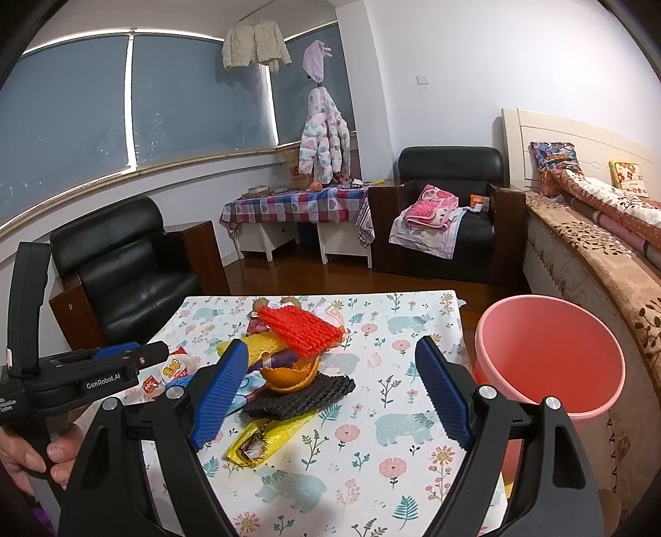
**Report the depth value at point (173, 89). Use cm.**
Point (173, 89) sits about 129.6 cm away.

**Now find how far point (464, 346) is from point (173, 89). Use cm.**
The distance is about 228.2 cm.

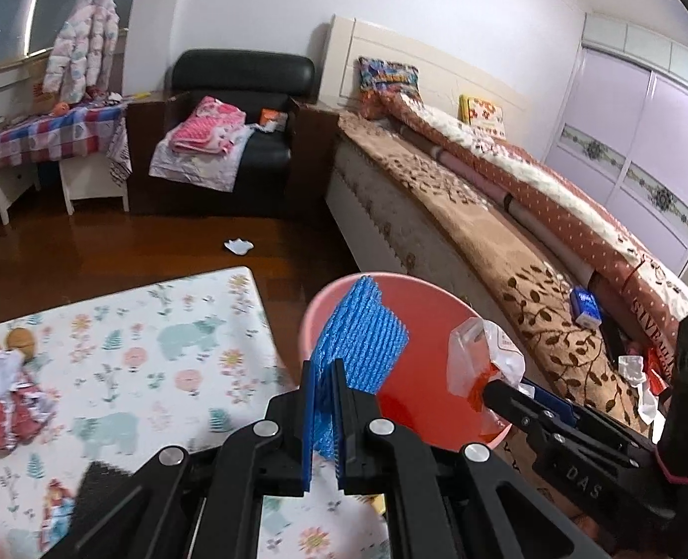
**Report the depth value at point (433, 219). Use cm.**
Point (433, 219) sits about 67.6 cm away.

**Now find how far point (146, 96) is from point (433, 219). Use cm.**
The distance is about 134.8 cm.

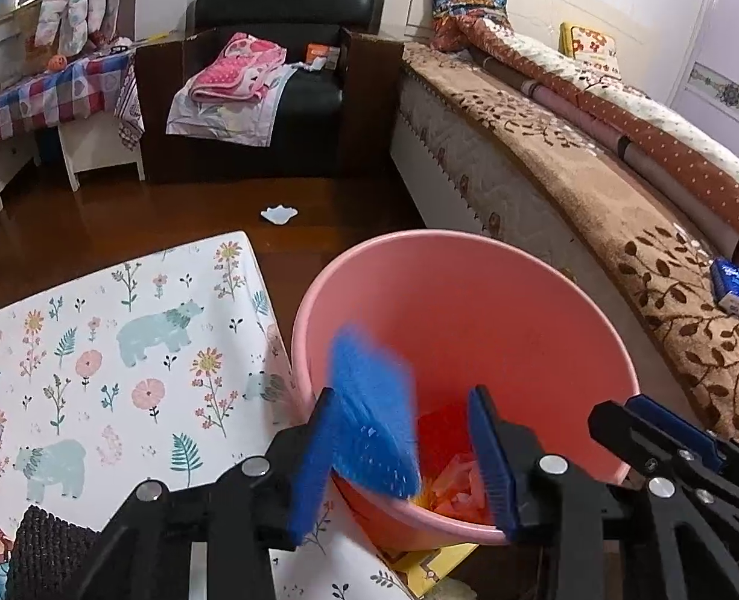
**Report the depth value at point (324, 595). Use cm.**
Point (324, 595) sits about 13.2 cm away.

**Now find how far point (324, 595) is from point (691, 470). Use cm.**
The distance is about 15.9 cm.

